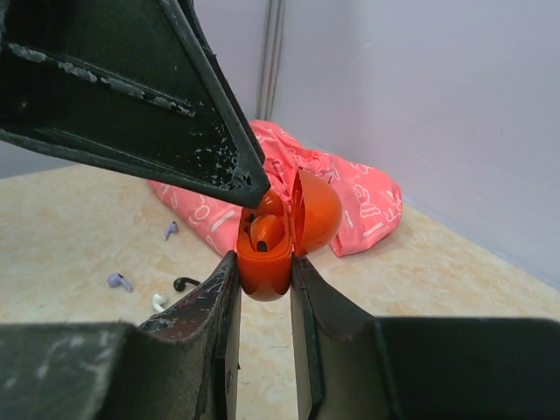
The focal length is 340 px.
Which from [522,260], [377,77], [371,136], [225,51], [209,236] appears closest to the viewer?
[209,236]

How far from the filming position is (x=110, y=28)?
0.093 m

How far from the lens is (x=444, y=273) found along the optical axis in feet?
1.692

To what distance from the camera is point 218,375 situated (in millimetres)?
83

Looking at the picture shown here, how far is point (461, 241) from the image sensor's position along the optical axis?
594mm

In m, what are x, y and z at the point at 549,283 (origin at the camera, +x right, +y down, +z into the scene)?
(0.423, 0.110, 0.531)

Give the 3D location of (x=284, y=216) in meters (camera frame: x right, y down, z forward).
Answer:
(0.002, 0.001, 0.134)

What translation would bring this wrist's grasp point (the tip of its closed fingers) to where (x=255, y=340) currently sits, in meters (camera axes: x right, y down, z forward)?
(-0.023, 0.121, 0.227)

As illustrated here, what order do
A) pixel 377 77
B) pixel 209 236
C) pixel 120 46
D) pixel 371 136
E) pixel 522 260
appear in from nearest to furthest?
pixel 120 46 < pixel 209 236 < pixel 522 260 < pixel 377 77 < pixel 371 136

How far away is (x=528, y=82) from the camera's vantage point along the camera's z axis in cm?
48.5

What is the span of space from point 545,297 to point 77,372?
635mm

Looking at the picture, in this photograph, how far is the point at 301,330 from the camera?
9.8 cm

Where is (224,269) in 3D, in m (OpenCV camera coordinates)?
(-0.020, 0.020, 0.121)

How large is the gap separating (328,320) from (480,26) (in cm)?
60.3

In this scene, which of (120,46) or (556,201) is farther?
(556,201)

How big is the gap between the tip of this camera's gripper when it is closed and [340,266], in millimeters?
365

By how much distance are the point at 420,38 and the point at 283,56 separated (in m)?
0.364

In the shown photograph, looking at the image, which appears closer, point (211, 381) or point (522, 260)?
point (211, 381)

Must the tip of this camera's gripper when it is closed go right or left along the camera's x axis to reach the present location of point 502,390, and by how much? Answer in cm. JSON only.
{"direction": "right", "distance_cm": 2.3}

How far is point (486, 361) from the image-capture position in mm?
31

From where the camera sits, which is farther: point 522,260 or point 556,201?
point 522,260

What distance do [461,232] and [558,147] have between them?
0.198m

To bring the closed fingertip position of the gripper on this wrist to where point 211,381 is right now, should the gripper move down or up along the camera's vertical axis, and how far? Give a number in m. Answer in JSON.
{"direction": "down", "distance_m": 0.017}

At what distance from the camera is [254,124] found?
1.939ft

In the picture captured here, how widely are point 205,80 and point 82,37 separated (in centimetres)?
3.4

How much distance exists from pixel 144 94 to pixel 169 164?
22mm

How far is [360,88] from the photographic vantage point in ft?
2.319
